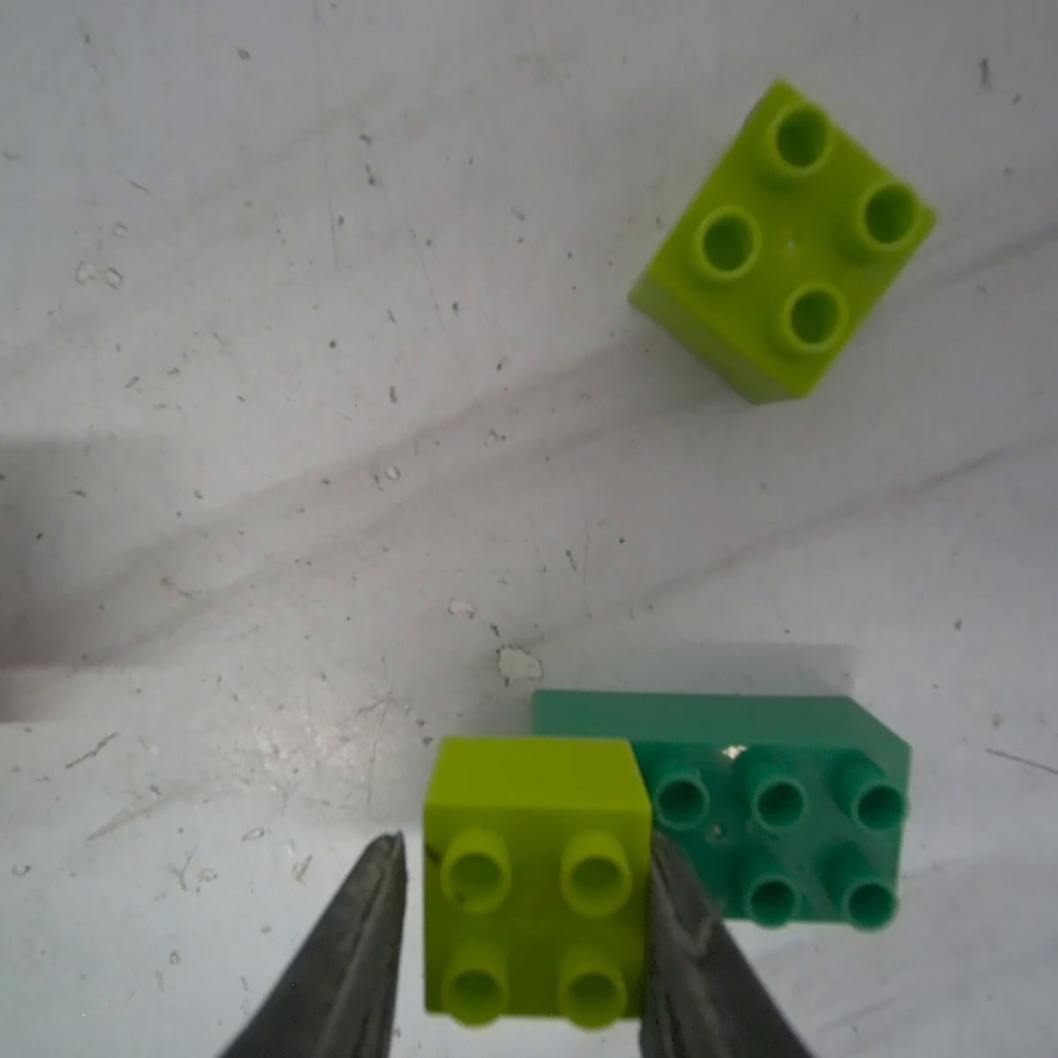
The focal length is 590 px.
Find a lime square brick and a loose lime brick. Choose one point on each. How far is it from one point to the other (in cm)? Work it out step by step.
Lime square brick: at (533, 880), depth: about 8.0 cm
Loose lime brick: at (783, 242), depth: about 8.8 cm
Difference across the image: about 9.2 cm
Depth difference = 8.8 - 8.0 = 0.8 cm
Straight-line distance = sqrt(difference across the image^2 + depth difference^2) = sqrt(9.2^2 + 0.8^2) = 9.2 cm
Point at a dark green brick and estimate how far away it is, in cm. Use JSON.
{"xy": [777, 806], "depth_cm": 9.7}
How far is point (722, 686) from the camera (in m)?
0.116
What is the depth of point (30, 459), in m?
0.114
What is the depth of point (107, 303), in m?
0.110
